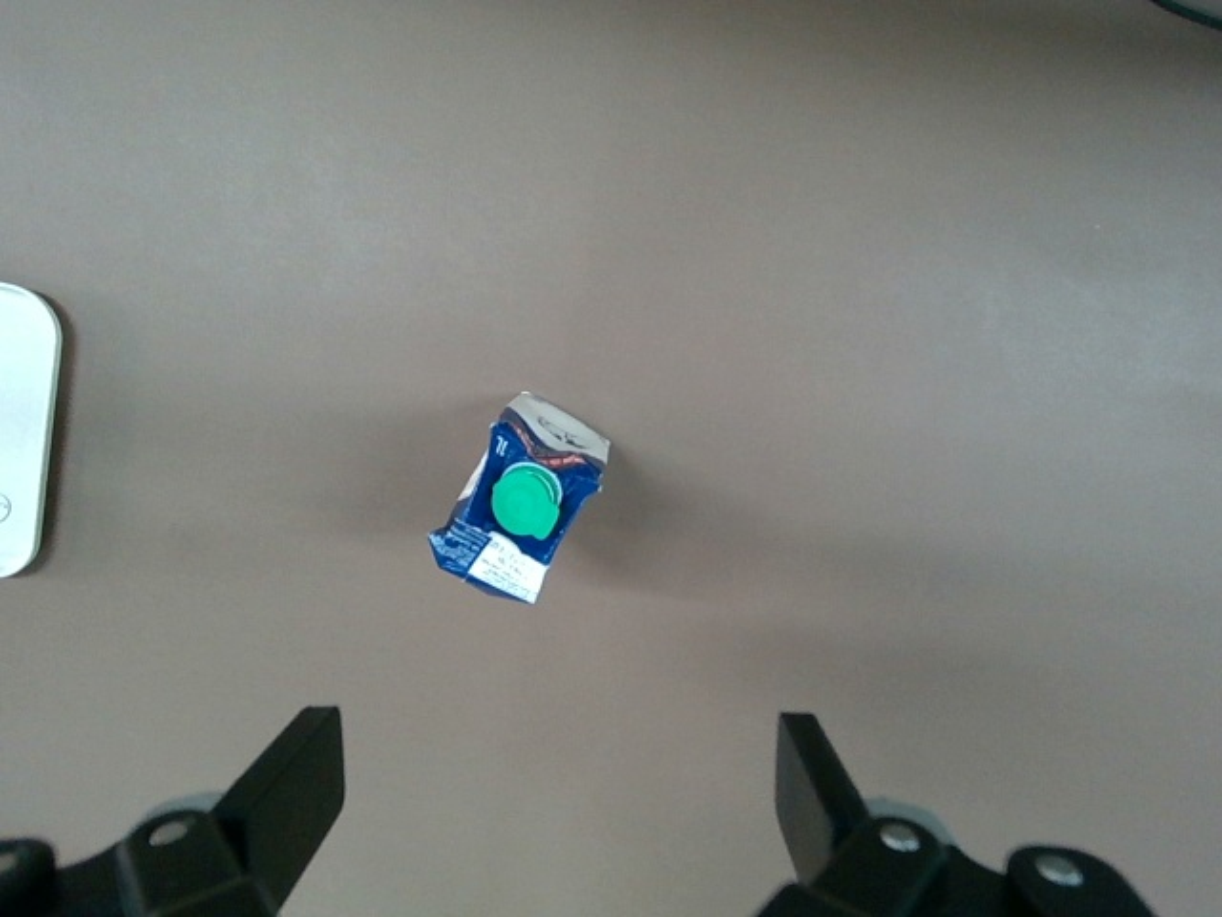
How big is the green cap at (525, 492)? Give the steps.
True span ≈ 3.4 cm
Edges: (521, 536), (529, 464)
Span in the image = √((529 - 521)² + (536 - 464)²) = 72 px
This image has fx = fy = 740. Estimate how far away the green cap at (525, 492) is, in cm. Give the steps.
Distance from the camera = focal length × true span / span in the image = 740 × 3.4 / 72 = 34.9 cm
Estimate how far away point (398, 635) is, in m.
0.57
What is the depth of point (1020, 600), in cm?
55.9
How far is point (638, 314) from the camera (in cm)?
53.0
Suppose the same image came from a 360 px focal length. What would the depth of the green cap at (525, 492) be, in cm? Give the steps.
Distance from the camera = focal length × true span / span in the image = 360 × 3.4 / 72 = 17.0 cm
